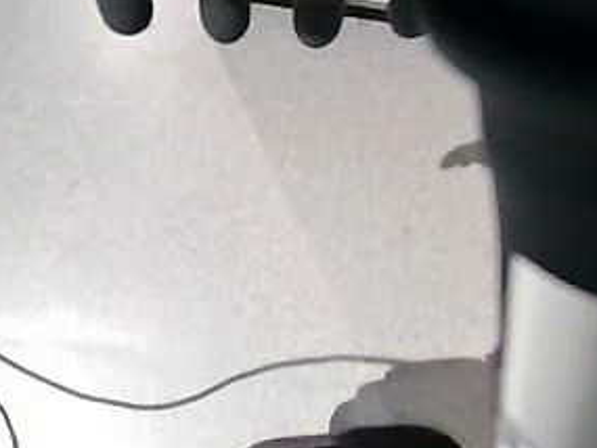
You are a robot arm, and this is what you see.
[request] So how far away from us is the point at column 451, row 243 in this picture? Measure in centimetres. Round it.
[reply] Approximately 61 centimetres.
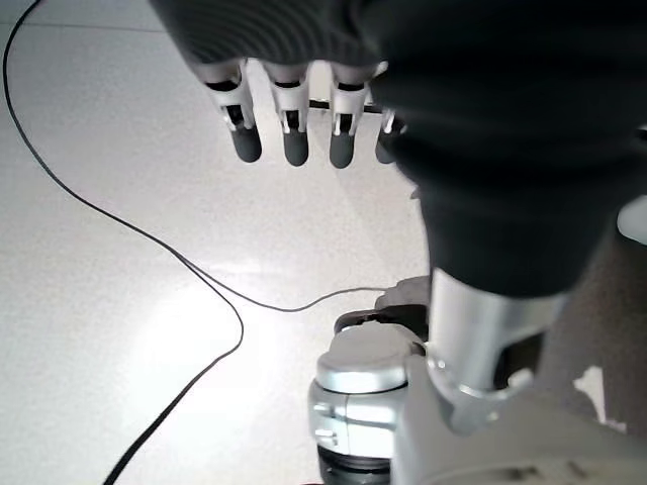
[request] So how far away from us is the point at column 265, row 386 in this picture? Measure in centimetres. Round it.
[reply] Approximately 54 centimetres.
